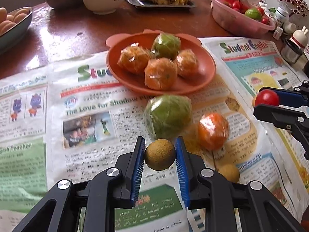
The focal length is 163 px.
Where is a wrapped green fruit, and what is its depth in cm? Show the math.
Position in the image: (167, 116)
Edges: (143, 117), (191, 117)
Apparent size = 191 - 143 = 48 px
Actual size ≈ 4.9 cm
Distance = focal length × actual size / apparent size = 163 × 4.9 / 48 = 16.6 cm
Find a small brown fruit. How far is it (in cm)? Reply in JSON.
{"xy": [160, 154], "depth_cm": 10.6}
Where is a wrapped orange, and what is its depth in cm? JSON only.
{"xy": [213, 131], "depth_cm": 15.2}
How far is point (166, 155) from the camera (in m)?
0.11
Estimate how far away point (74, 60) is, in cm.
22.3
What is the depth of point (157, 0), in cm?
40.2
